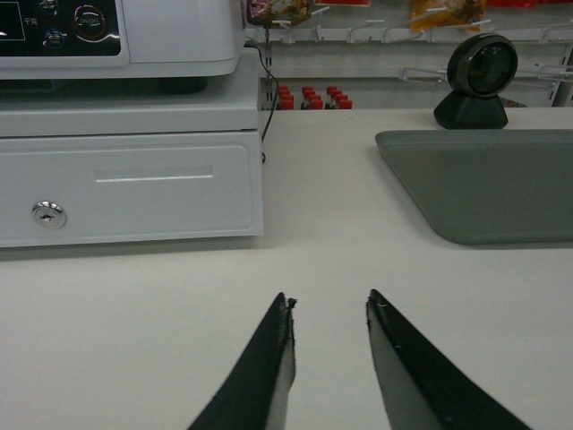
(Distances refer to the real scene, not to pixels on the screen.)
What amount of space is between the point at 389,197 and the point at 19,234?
31.3 cm

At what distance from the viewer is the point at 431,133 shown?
49.8cm

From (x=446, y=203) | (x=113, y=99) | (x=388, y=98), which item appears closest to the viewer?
(x=113, y=99)

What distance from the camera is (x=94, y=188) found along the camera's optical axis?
0.237 meters

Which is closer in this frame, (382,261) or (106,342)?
(106,342)

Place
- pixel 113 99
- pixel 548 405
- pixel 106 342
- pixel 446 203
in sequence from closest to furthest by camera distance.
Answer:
1. pixel 548 405
2. pixel 106 342
3. pixel 113 99
4. pixel 446 203

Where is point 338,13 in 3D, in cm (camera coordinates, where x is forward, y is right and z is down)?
(101.6, 13.7, -58.9)

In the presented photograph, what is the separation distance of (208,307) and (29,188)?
14.0cm

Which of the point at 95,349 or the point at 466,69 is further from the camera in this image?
the point at 466,69

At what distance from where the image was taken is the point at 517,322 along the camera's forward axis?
0.215 meters

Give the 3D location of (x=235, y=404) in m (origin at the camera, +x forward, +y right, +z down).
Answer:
(0.062, -0.010, 0.032)

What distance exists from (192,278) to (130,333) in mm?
55

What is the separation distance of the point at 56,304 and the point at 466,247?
29.5 centimetres

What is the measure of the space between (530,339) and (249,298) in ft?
0.553

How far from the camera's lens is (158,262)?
0.869 feet

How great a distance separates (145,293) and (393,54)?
1077 millimetres

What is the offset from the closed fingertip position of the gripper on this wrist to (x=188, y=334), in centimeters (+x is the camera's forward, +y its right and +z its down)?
(10.6, -6.8, 4.3)

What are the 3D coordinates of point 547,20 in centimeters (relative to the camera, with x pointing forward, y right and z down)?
(102.6, 74.1, -57.9)

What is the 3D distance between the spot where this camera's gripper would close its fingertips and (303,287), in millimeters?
144

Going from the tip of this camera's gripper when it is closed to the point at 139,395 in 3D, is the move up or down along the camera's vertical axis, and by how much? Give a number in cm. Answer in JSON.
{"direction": "down", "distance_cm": 6.2}

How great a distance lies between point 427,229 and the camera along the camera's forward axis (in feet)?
1.015

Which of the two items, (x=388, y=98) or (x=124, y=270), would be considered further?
(x=388, y=98)

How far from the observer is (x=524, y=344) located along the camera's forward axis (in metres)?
0.201

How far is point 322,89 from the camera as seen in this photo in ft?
3.682

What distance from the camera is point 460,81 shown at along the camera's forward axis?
0.535 m

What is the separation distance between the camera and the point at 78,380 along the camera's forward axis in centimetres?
18.0

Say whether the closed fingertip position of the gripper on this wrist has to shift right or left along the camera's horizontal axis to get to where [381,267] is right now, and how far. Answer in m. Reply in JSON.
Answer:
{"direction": "right", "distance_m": 0.058}
